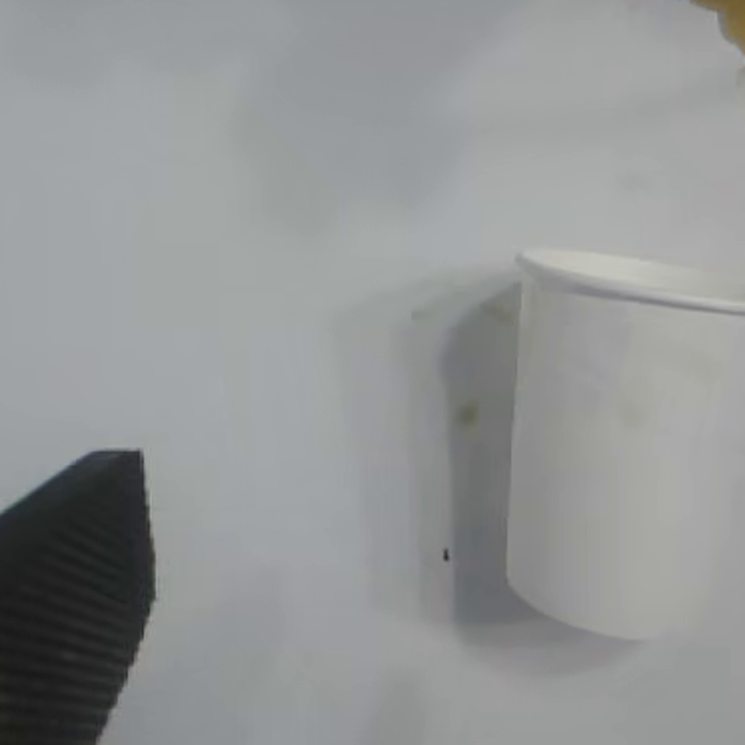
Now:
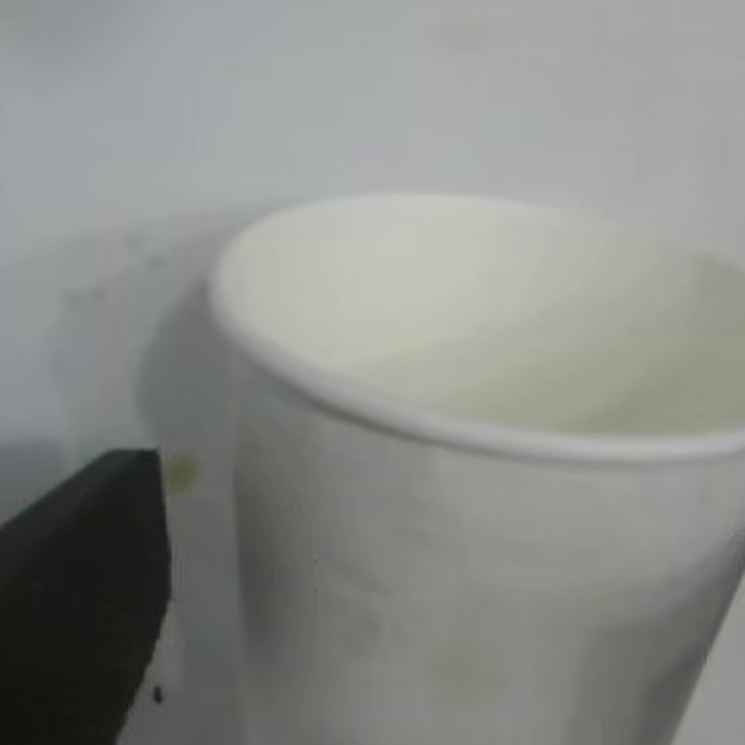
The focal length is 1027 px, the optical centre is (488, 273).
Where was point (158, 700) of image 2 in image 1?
[446, 559]
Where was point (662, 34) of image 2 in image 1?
[736, 169]
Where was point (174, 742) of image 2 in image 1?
[456, 583]
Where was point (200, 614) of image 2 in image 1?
[477, 497]
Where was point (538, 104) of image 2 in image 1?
[671, 205]
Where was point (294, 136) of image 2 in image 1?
[544, 221]
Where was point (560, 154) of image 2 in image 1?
[683, 231]
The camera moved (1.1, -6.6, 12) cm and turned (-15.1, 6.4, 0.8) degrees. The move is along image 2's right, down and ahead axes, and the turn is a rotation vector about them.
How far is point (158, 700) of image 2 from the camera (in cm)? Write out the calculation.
Same point in image 1: (446, 559)
Lens distortion: small
With the camera's turn undone = (446, 559) rotated by (15.1, -6.4, -0.8) degrees = (335, 284)
Parallax in y = 284 - 700 = -416 px
Pixels from centre = 284 - 273 = 11 px
Depth = (focal length * move down - pixels from centre * move ahead) / parallax = (1027 * (-6.6) - 11 * 12) / (-416) = (-6778.2 - 132) / (-416) = -6910.2 / (-416) = 16.6 cm
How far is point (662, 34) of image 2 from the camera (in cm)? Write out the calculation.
Same point in image 1: (736, 169)
Lens distortion: small
With the camera's turn undone = (736, 169) rotated by (15.1, -6.4, -0.8) degrees = (625, -117)
Parallax in y = -117 - 34 = -151 px
Pixels from centre = -117 - 273 = -390 px
Depth = (focal length * move down - pixels from centre * move ahead) / parallax = (1027 * (-6.6) - (-390) * 12) / (-151) = (-6778.2 - (-4680)) / (-151) = -2098.2 / (-151) = 13.9 cm
